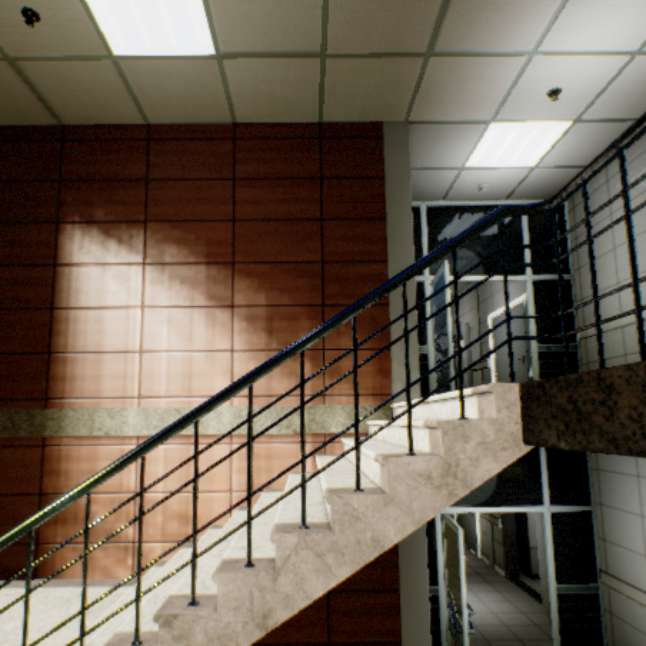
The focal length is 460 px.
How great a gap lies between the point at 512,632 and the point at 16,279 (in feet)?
28.1

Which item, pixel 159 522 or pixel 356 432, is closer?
pixel 356 432

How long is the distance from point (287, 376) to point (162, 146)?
3.07 meters

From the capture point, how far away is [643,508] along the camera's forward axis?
568 cm

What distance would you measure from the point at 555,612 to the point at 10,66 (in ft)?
30.6

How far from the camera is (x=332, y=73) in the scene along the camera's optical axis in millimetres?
4840

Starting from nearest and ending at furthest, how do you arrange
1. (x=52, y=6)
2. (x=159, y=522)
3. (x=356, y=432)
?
(x=356, y=432) < (x=52, y=6) < (x=159, y=522)

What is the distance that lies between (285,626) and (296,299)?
3.42 m

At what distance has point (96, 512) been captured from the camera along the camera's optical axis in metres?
4.55

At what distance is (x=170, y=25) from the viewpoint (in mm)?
4210

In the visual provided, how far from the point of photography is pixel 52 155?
5.39m

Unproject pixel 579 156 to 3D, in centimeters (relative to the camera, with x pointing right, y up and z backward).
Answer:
(341, 219, -645)

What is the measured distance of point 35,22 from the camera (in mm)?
4110

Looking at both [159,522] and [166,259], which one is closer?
[159,522]

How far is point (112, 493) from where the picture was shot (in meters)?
4.60

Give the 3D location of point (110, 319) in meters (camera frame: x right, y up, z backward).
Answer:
(-2.36, 0.02, -5.00)

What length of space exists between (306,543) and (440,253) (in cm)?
163

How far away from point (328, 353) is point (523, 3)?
353cm

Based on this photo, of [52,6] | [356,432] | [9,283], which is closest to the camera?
[356,432]

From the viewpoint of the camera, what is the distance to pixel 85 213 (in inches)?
207

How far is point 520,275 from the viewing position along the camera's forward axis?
7392 mm

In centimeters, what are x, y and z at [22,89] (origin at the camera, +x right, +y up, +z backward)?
(-314, 241, -488)
